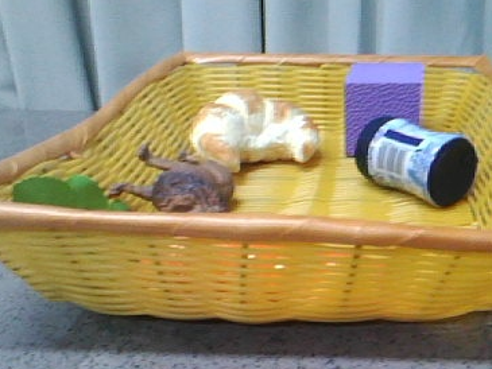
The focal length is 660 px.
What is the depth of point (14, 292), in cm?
35.3
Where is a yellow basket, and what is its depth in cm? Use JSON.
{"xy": [316, 243], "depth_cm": 25.7}
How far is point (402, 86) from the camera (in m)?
0.505
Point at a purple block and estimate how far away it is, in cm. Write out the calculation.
Pixel: (378, 88)
Endpoints: (345, 109), (419, 109)
Size in pixels = 419 − 345 = 74 px
True size ≈ 5.7 cm
Distance from the camera = focal length × true size / size in pixels = 660 × 5.7 / 74 = 50.8 cm
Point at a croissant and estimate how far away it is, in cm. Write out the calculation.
Pixel: (243, 125)
Endpoints: (190, 137), (312, 120)
Size in pixels = √((312 − 190)² + (137 − 120)²) = 123 px
True size ≈ 9.5 cm
Distance from the camera = focal length × true size / size in pixels = 660 × 9.5 / 123 = 51.0 cm
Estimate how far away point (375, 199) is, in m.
0.460
